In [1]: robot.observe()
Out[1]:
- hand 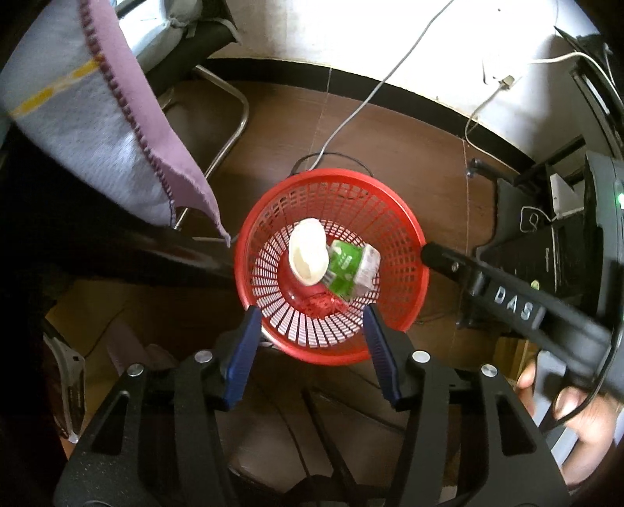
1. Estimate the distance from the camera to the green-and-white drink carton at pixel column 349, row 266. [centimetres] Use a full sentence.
Along the camera's viewing axis, the green-and-white drink carton at pixel column 349, row 266 is 31.4 centimetres out.
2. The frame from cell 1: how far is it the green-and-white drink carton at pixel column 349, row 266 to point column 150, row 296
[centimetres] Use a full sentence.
The distance from the green-and-white drink carton at pixel column 349, row 266 to point column 150, row 296 is 65.3 centimetres.
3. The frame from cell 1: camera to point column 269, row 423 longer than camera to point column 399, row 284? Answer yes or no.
yes
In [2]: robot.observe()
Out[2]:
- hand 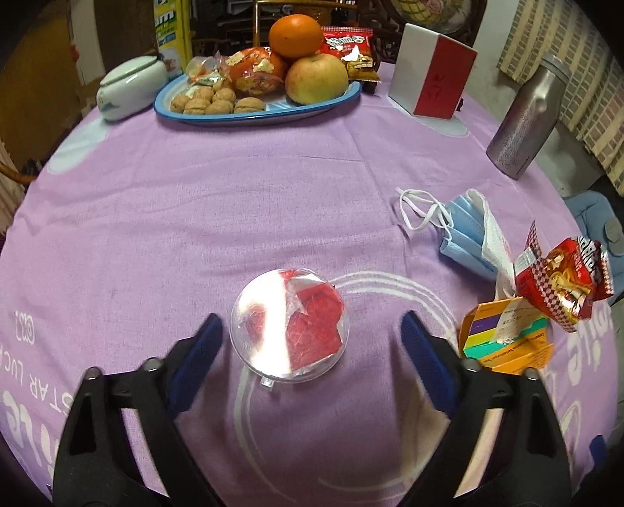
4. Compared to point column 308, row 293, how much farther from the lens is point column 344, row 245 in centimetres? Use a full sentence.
The front-to-back separation from point column 308, row 293 back to point column 344, row 245 is 4.7 centimetres.
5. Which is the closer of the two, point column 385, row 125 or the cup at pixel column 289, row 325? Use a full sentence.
For point column 385, row 125 versus the cup at pixel column 289, row 325, closer to the camera is the cup at pixel column 289, row 325.
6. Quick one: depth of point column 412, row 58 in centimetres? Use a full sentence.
Along the camera's viewing axis, point column 412, row 58 is 24.6 centimetres out.
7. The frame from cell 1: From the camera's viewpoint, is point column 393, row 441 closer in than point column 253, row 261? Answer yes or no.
no
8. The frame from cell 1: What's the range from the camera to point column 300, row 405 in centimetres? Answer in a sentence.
The distance between the camera and point column 300, row 405 comes out to 60.6 centimetres.
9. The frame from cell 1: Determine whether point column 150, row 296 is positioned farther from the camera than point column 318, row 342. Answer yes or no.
yes
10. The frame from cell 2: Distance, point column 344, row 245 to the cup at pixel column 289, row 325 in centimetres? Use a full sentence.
A string stretched from point column 344, row 245 to the cup at pixel column 289, row 325 would measure 7.6 centimetres.
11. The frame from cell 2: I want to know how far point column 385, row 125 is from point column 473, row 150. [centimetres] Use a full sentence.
Going straight from point column 385, row 125 to point column 473, row 150 covers 14.5 centimetres.
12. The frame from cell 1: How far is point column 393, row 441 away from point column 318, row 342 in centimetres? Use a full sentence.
Between point column 393, row 441 and point column 318, row 342, the distance is 68.7 centimetres.
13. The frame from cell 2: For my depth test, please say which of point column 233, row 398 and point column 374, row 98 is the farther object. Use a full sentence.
For point column 233, row 398 versus point column 374, row 98, the deeper object is point column 374, row 98.
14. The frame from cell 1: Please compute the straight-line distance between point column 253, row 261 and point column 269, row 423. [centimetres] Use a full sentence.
The 3D distance between point column 253, row 261 and point column 269, row 423 comes to 61.1 centimetres.
